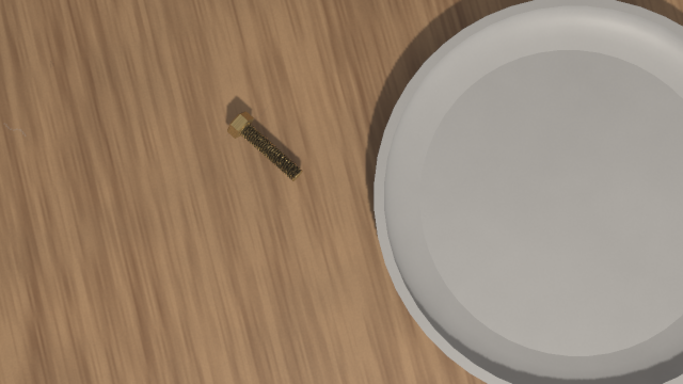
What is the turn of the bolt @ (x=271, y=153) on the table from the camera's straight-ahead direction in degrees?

51

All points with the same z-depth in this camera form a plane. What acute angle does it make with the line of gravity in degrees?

83

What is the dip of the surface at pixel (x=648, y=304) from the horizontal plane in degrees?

0

